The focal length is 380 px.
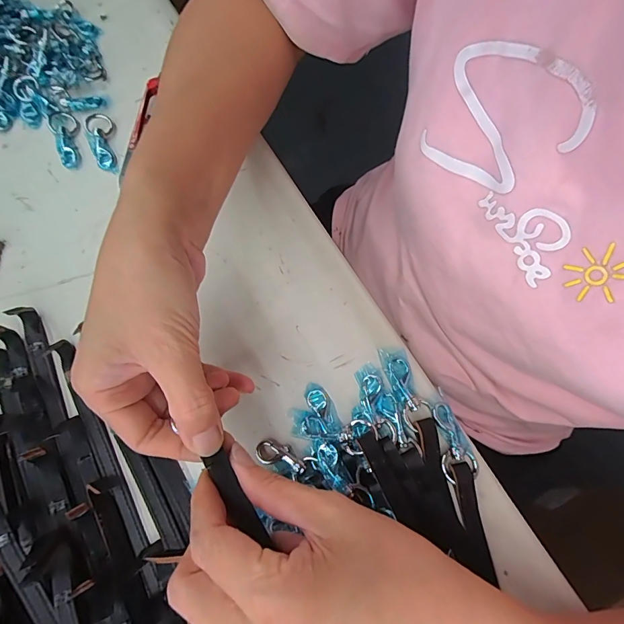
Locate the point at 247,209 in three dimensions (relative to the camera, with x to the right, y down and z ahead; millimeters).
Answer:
(-51, -81, 304)

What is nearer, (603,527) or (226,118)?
(226,118)

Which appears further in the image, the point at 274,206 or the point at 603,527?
the point at 603,527

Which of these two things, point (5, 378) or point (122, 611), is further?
point (5, 378)

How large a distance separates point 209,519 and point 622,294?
219mm

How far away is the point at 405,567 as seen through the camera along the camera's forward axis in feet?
0.527

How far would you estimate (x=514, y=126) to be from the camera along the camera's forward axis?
19.7 centimetres

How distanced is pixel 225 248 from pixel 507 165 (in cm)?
19.9

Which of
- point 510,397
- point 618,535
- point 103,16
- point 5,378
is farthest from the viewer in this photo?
point 618,535

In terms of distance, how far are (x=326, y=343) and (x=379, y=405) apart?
0.057 metres

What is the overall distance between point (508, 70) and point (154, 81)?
285mm

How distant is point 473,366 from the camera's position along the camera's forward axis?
1.064 feet

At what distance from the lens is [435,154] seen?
0.228 meters

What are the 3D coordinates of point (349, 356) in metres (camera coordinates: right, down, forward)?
(0.027, 0.032, 0.274)

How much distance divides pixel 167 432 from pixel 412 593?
136 mm

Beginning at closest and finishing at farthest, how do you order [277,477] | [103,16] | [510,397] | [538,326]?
1. [277,477]
2. [538,326]
3. [510,397]
4. [103,16]

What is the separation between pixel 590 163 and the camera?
179 mm

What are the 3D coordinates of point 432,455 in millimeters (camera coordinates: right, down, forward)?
(78, 92, 247)

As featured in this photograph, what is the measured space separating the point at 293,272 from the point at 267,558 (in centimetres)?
19.1

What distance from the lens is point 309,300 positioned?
0.285m

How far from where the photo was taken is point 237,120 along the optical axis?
0.262 m

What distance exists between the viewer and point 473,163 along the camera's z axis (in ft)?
0.712

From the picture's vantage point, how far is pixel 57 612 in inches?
8.80
